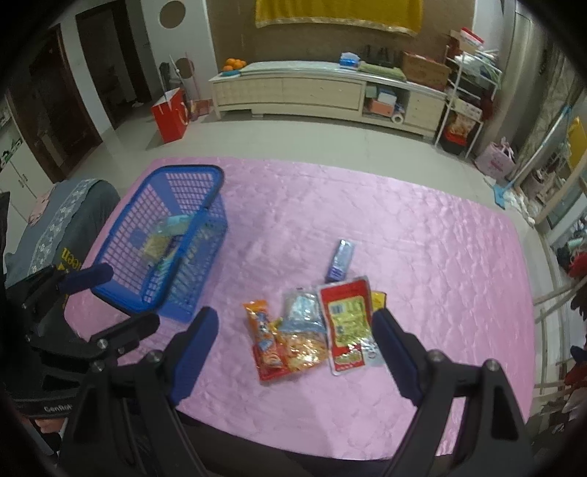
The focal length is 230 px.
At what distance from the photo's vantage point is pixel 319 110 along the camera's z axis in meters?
1.355

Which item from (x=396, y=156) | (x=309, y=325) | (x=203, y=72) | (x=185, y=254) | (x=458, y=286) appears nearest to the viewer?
(x=185, y=254)

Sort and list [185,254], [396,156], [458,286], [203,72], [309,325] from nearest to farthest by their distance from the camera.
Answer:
[185,254], [309,325], [458,286], [396,156], [203,72]

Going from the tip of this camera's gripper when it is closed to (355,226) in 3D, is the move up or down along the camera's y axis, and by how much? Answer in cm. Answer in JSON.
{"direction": "up", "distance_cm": 7.7}

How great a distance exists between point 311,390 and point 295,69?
5.225 ft

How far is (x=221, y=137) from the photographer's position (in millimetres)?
1374

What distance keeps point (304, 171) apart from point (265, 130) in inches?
43.76

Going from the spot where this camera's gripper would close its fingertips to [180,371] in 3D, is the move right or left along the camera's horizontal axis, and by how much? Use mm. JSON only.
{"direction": "left", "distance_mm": 42}

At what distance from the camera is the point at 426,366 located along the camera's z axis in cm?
6.0

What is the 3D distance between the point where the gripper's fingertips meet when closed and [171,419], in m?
0.095

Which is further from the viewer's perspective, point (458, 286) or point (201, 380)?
point (458, 286)

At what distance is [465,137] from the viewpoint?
1108 millimetres

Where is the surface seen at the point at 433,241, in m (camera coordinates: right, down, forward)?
(0.277, -0.015, 0.387)

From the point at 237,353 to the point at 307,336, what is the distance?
109mm

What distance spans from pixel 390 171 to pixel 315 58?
1.092 metres

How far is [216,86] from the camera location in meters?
1.260

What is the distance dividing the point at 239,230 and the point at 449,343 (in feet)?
1.415

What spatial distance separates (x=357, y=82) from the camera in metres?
1.102

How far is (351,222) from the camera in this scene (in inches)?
16.47

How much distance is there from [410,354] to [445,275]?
1.211 ft

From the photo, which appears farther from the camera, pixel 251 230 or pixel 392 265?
pixel 251 230

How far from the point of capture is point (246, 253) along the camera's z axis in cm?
39.1

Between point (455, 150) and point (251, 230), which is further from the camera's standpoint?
point (455, 150)

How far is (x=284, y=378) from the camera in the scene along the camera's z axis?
0.923 ft

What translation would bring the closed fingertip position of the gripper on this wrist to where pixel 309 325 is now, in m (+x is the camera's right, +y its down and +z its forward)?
(0.020, 0.071, 0.173)

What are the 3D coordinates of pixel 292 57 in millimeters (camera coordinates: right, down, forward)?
(-17, -1483, 1267)

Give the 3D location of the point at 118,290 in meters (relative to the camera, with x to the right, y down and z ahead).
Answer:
(-0.301, 0.072, 0.292)
